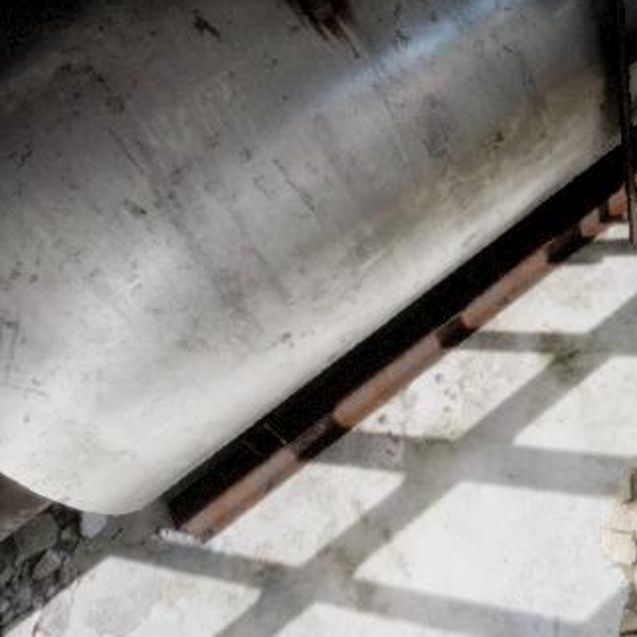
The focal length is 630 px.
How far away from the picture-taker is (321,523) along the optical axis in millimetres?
4976

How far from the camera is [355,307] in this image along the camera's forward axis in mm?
3941

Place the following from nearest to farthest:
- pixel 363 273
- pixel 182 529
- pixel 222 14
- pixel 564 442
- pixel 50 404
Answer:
1. pixel 222 14
2. pixel 50 404
3. pixel 363 273
4. pixel 564 442
5. pixel 182 529

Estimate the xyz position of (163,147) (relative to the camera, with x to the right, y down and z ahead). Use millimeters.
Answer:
(-741, -846, 3080)

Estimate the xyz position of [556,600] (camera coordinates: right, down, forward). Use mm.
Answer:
(1496, 1718, 4027)

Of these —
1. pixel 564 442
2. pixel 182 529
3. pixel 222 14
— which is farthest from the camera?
pixel 182 529

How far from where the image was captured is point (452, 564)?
4.41 m

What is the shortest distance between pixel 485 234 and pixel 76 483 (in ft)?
9.55

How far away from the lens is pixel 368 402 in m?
5.32

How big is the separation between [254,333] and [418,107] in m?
1.54

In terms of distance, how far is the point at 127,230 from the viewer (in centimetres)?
315

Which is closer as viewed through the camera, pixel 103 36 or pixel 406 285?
pixel 103 36

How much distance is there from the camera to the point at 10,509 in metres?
4.95

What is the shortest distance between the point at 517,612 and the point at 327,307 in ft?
7.40

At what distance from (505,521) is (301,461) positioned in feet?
5.50

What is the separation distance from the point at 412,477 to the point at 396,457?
207mm

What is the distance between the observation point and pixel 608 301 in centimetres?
490

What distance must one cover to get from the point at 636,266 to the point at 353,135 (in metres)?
3.03

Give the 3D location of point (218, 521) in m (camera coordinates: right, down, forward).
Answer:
(-0.75, 1.56, 5.33)

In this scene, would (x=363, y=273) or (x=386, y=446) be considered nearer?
(x=363, y=273)

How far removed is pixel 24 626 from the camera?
5602mm

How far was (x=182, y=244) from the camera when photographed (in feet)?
10.6

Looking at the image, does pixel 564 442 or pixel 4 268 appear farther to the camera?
pixel 564 442
